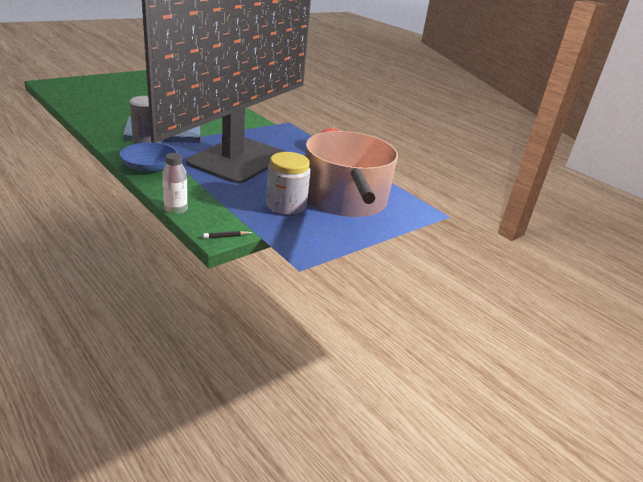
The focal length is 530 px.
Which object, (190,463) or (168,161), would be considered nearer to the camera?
(168,161)

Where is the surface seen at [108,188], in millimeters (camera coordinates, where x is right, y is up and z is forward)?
(-944, 234, 2366)

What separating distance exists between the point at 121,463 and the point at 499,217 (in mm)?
1946

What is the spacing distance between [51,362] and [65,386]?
0.347 ft

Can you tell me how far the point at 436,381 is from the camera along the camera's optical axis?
1.596 meters

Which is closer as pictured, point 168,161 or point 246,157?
point 168,161

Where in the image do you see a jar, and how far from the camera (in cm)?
[288, 183], 106.3 cm

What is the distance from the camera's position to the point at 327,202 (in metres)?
1.125

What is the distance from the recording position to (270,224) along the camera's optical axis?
1.071m

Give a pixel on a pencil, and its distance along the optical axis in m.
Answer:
(224, 234), 1.009 m

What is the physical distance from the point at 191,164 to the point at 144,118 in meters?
0.151

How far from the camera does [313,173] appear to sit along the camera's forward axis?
1119 mm

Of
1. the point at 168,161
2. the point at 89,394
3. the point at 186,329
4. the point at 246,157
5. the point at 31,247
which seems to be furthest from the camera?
the point at 31,247

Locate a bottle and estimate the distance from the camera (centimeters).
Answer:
(174,185), 103.3 centimeters

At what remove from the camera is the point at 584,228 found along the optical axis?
99.80 inches

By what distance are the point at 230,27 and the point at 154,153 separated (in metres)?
0.349

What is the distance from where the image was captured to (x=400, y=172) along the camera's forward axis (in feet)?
9.363

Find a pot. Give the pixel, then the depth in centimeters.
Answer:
[337, 180], 108.9 centimeters

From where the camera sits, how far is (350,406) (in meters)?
1.479

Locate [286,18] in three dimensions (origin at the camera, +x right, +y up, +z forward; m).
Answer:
(-0.084, 0.533, 1.274)

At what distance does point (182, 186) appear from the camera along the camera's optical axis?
104.4cm
